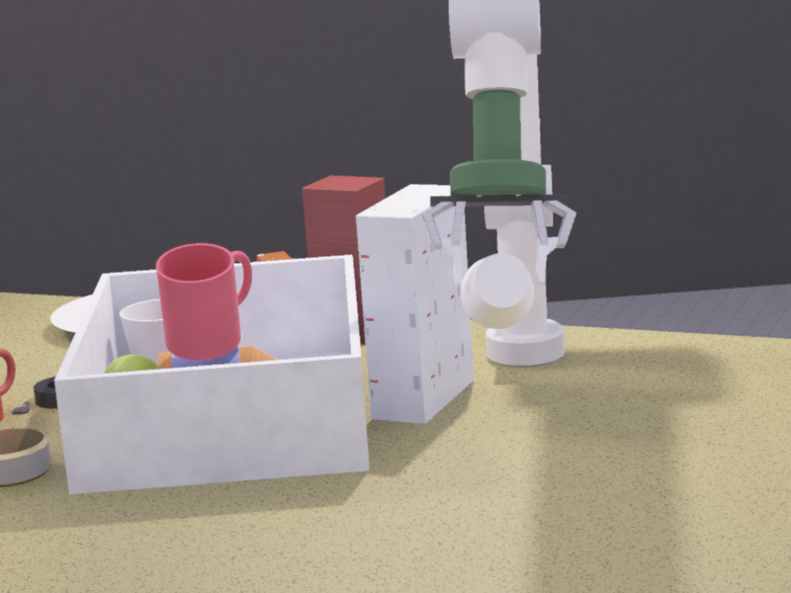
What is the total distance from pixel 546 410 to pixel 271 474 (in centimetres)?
32.2

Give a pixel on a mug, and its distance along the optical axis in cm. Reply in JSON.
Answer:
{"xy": [202, 302], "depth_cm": 181.2}

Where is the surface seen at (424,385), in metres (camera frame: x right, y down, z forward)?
(0.031, 0.095, 1.838)

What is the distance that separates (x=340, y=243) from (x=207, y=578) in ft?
2.234

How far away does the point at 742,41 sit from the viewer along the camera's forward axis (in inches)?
179.71

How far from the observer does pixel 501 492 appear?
1.651m

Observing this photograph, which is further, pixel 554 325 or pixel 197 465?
pixel 554 325

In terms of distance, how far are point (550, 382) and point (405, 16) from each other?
8.855 feet

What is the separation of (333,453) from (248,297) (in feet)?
1.332

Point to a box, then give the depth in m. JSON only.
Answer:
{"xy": [411, 308], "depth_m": 1.812}

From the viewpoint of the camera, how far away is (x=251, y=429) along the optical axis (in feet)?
5.613

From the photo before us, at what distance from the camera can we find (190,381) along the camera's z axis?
5.559 ft

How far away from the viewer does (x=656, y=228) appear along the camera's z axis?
4695 mm

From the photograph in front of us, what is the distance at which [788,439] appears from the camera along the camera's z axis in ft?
5.690

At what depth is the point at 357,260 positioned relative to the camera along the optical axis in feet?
6.899

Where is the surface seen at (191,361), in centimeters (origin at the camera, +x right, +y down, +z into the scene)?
(-22.4, 7.1, 190.0)

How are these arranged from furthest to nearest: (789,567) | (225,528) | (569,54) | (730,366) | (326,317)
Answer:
(569,54), (326,317), (730,366), (225,528), (789,567)

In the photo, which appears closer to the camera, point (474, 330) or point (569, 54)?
point (474, 330)

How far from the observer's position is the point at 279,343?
6.878 feet
